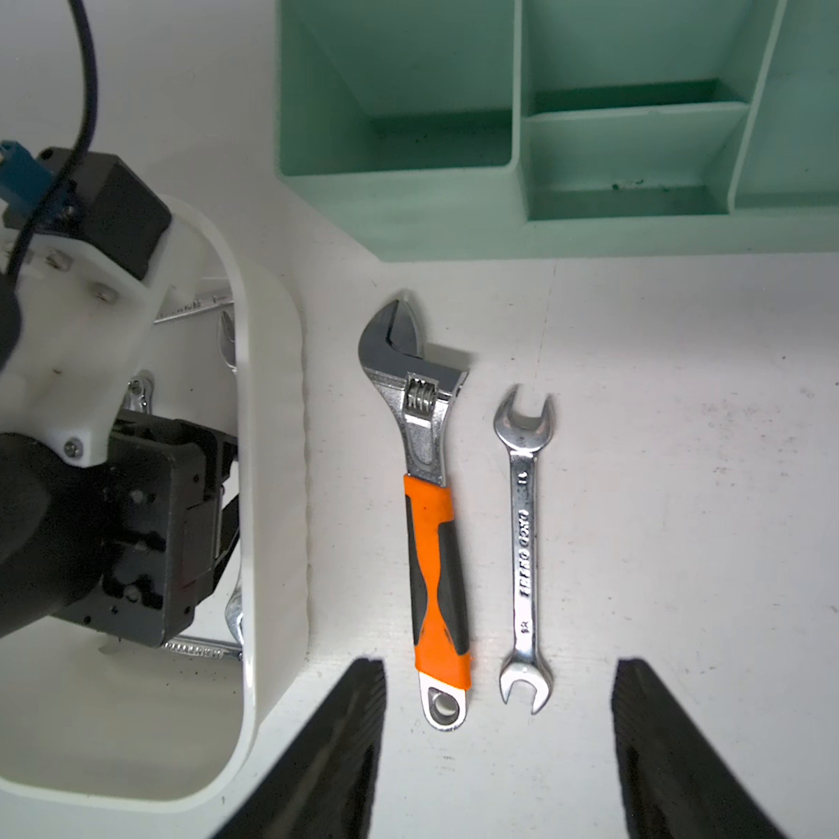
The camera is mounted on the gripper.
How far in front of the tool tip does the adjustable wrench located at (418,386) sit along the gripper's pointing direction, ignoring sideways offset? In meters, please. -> 0.150 m
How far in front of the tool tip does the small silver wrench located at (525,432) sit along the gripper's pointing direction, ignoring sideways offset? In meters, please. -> 0.143 m
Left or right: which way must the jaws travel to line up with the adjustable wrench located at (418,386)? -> Left
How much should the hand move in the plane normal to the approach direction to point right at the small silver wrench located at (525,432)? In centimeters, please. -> 1.8 cm to the right, 2.2 cm down
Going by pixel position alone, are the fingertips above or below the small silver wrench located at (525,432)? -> Below
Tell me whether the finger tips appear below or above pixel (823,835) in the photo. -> Above
